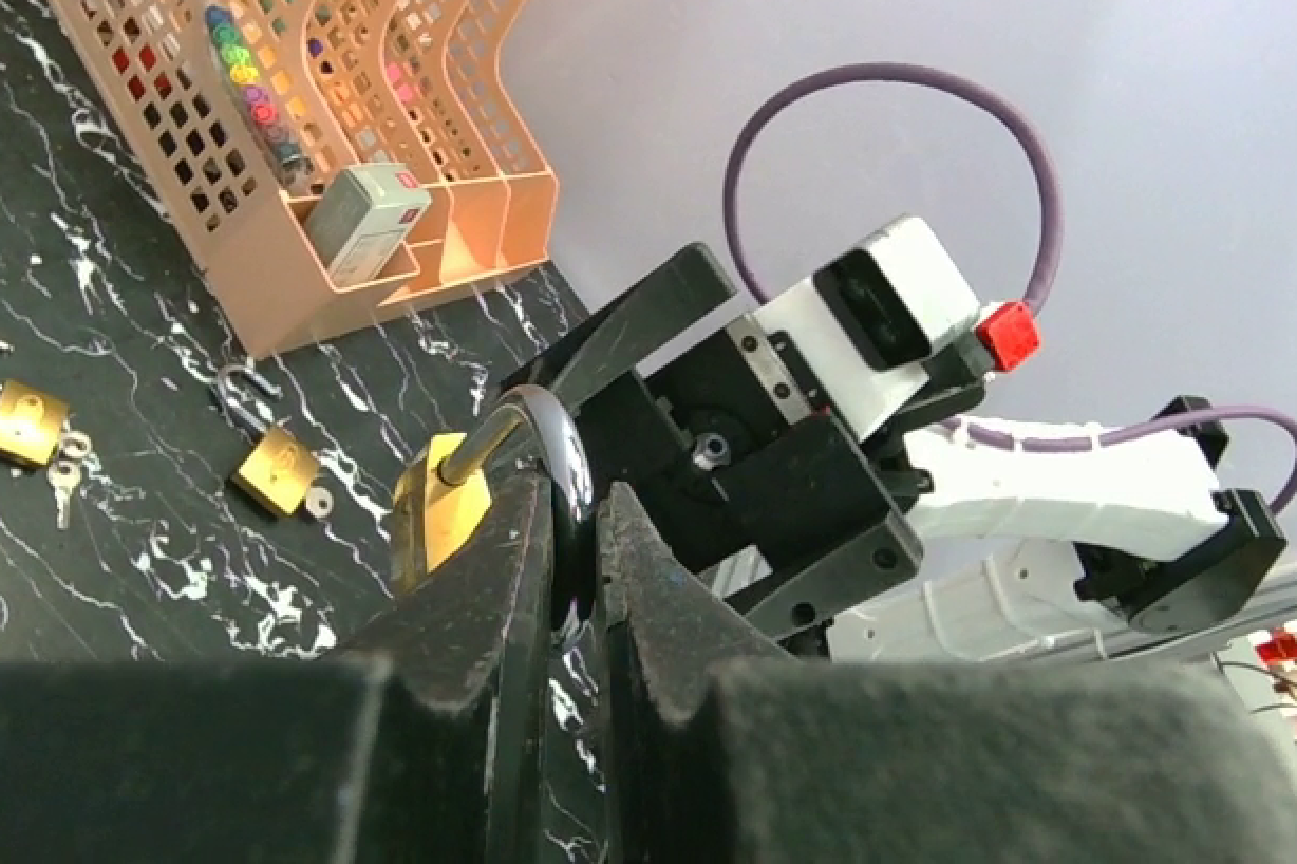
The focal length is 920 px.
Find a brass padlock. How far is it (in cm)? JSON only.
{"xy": [275, 474], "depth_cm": 52.8}
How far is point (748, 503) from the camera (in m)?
0.321
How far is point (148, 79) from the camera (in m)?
0.560
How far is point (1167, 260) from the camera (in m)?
0.770
